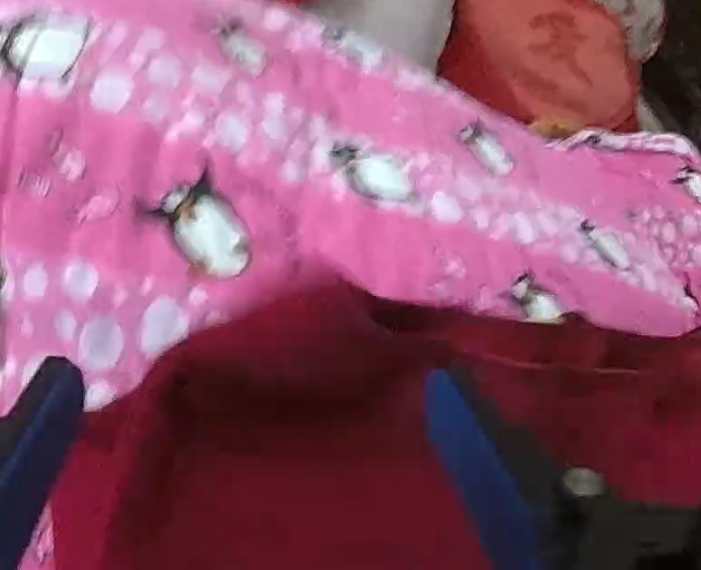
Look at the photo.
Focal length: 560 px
If I drew a straight line from the dark red garment at pixel x=322, y=551 to the surface at x=374, y=132, how long would it be? A rough figure will do. Reply in plain English. -> The surface at x=374, y=132 lies at a distance from the dark red garment at pixel x=322, y=551 of about 25 centimetres.
Out of the dark red garment at pixel x=322, y=551 and the surface at x=542, y=130, which one is the farther away? Reply in plain English. -> Between the dark red garment at pixel x=322, y=551 and the surface at x=542, y=130, the one lying at greater depth is the surface at x=542, y=130.
How much distance separates the camera from the surface at x=295, y=236? A rough figure will do. Reply in plain English. -> The surface at x=295, y=236 sits 25 centimetres from the camera.
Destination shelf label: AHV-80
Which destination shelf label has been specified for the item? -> Shelf label AHV-80
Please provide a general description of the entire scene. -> The photograph shows a pink fabric printed with penguins and pale spots, lying beside a dark red fabric. Two gripper fingers with blue sections extend into the lower part of the view. An orange-red item with a darker marking is visible in the background at the upper right.
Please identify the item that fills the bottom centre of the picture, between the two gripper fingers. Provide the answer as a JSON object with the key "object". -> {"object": "dark red fabric"}
What's the 3D distance the surface at x=262, y=63 to the surface at x=177, y=156? A rough figure will do. Reply in plain English. -> As the crow flies, the surface at x=262, y=63 to the surface at x=177, y=156 is 11 centimetres.
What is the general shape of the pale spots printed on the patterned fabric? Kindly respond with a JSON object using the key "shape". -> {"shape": "round"}
